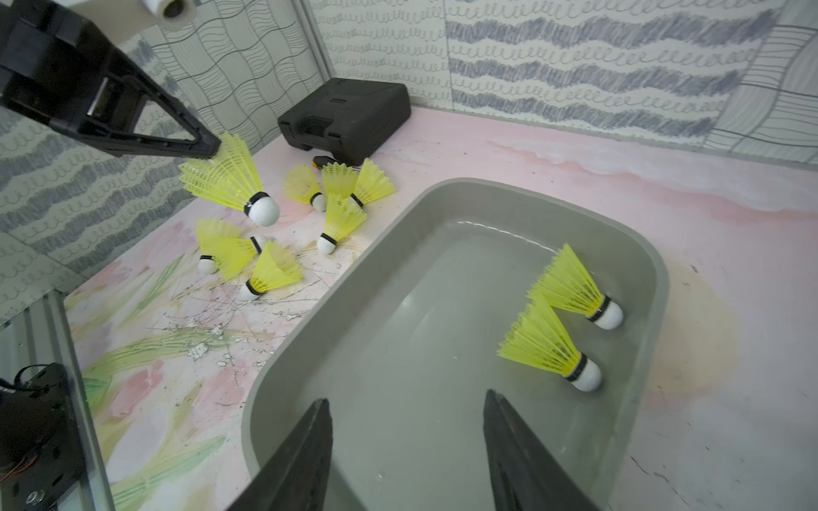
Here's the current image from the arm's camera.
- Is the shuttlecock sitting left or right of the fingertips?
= left
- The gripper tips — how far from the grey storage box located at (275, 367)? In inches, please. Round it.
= 9
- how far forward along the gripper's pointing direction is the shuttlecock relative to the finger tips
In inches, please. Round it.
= 7
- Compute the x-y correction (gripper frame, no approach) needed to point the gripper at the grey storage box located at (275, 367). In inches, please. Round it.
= left 5 and down 5
